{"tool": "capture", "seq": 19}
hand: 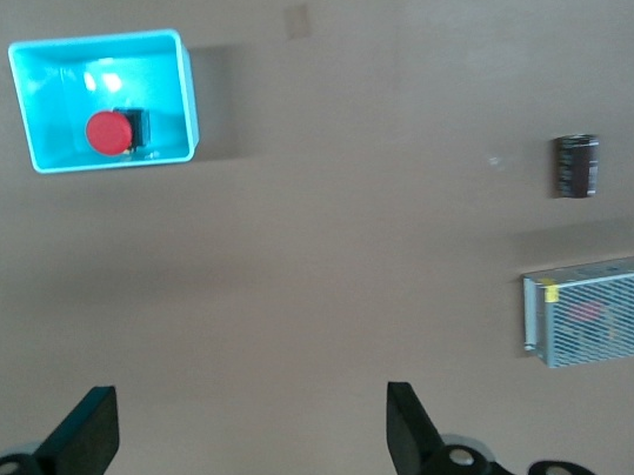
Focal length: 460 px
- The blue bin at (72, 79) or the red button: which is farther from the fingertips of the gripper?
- the blue bin
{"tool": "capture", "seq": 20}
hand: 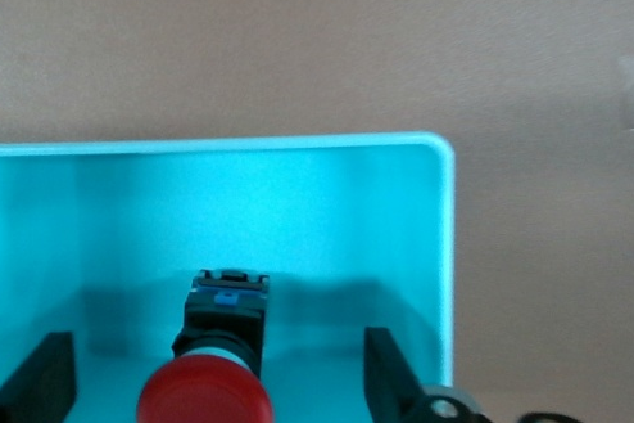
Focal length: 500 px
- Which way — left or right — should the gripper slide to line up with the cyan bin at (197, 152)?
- left
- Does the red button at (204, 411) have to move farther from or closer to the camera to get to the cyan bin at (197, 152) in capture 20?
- farther
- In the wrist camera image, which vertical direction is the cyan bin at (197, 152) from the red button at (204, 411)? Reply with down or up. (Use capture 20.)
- up
